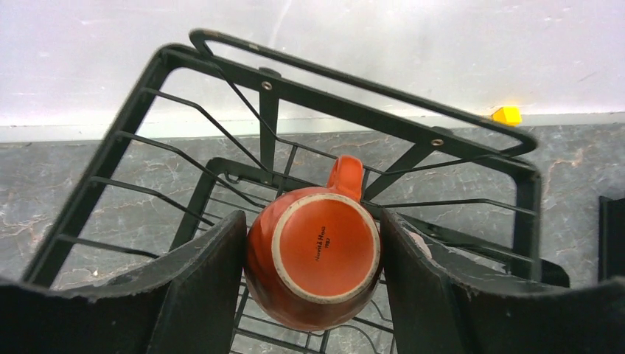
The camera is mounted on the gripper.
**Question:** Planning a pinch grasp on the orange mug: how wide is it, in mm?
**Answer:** 55 millimetres.

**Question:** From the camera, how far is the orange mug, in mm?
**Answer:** 114 millimetres.

